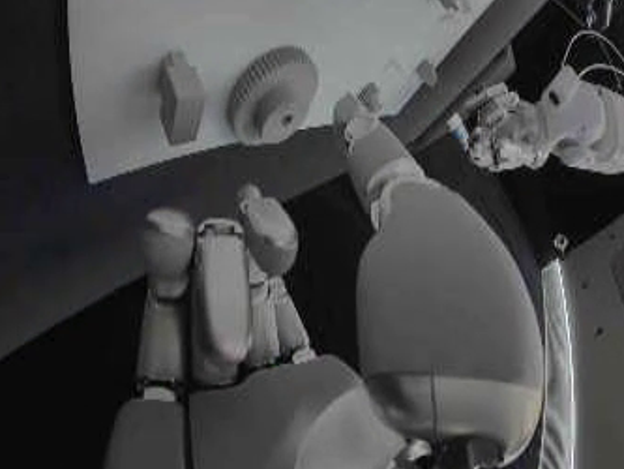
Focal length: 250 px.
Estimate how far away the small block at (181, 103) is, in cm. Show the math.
Actual size ≈ 3.0 cm
Endpoints: (181, 53), (181, 143)
Size in the image = 143 - 53 = 90 px
Distance from the camera = focal length × actual size / size in the image = 250 × 3.0 / 90 = 8.3 cm
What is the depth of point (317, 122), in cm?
23.1
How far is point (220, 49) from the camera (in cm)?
10.1
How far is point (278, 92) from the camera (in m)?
0.133
